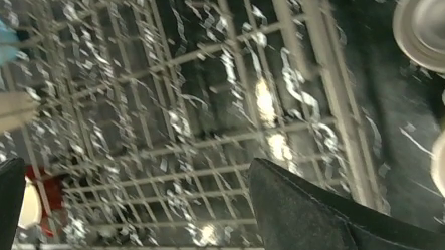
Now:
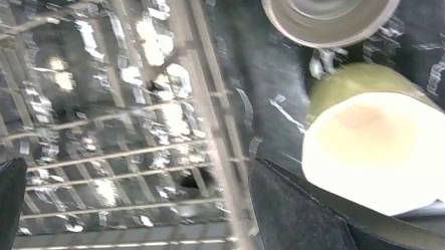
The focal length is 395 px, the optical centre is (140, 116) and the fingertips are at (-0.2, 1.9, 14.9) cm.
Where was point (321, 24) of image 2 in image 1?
out of view
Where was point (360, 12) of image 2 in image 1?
out of view
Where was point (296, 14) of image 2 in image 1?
[425, 48]
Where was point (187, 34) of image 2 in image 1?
[328, 62]
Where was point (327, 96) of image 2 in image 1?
out of view
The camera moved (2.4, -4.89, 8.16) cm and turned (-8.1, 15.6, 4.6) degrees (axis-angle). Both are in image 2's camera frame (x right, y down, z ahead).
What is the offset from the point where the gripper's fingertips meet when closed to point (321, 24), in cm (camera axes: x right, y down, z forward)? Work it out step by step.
In image 1: out of view, so can't triangulate
Estimated depth ≈ 29.7 cm
Right of the camera ≈ 13.8 cm
Down from the camera ≈ -7.0 cm
Offset = (right, down, depth) - fingertips = (13.8, -7.0, 29.7) - (-0.2, 1.9, 14.9) = (14.0, -8.9, 14.8) cm
Between the fingers? no
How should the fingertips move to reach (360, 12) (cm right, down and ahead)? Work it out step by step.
In image 1: out of view, so can't triangulate
Estimated depth ≈ 28.1 cm
Right of the camera ≈ 15.8 cm
Down from the camera ≈ -7.5 cm
Offset = (right, down, depth) - fingertips = (15.8, -7.5, 28.1) - (-0.2, 1.9, 14.9) = (16.0, -9.4, 13.2) cm
Between the fingers? no
